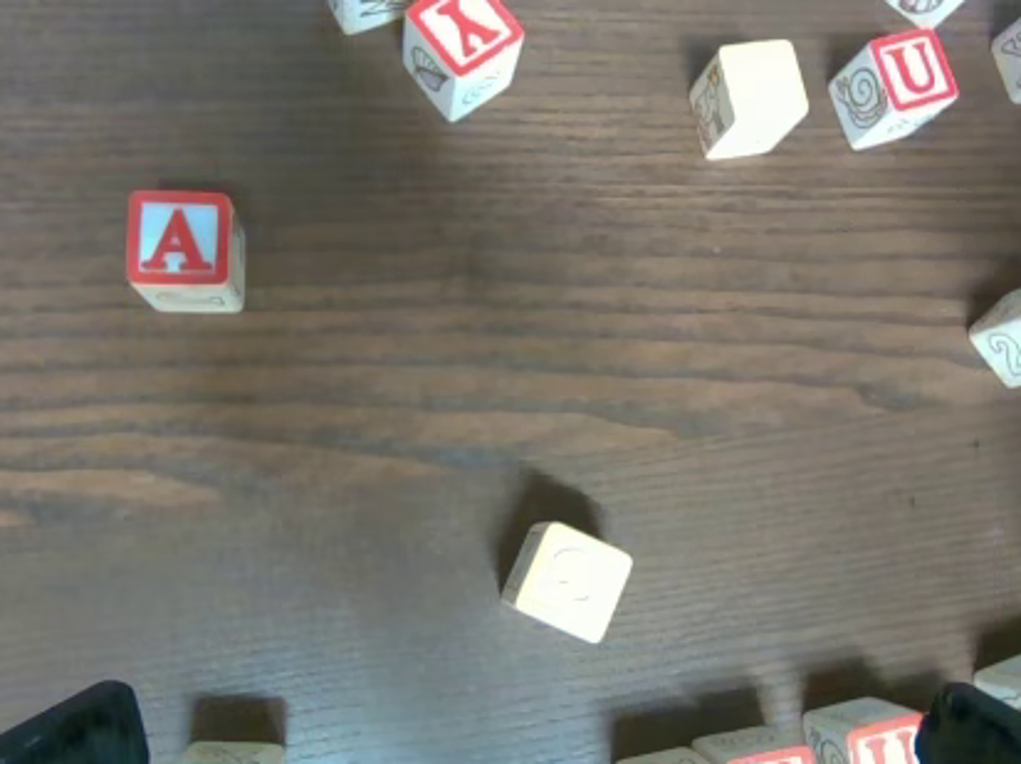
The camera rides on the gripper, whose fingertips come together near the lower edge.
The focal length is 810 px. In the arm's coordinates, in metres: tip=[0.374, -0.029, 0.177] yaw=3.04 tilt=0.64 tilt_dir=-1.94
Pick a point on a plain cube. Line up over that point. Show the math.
Plain cube: pixel (747, 95)
Where the gripper would land: (416, 625)
Offset right in the image: about 0.111 m
Offset up in the image: about 0.188 m
Image right, in the arm's axes = (cos(yaw), sin(yaw)) = (cos(3.04), sin(3.04)) = (-0.995, 0.101)
Image up, in the arm's axes = (-sin(yaw), cos(yaw)) = (-0.101, -0.995)
Move = offset right * image right + offset up * image up = 0.111 * (-0.995, 0.101) + 0.188 * (-0.101, -0.995) = (-0.129, -0.176) m
Goal = tip + move = (0.374, -0.029) + (-0.129, -0.176) = (0.245, -0.205) m
Distance to move = sqrt((-0.129)^2 + (-0.176)^2) = 0.218 m
Lined up already (within 0.02 m)? 0.218 >= 0.02, so no
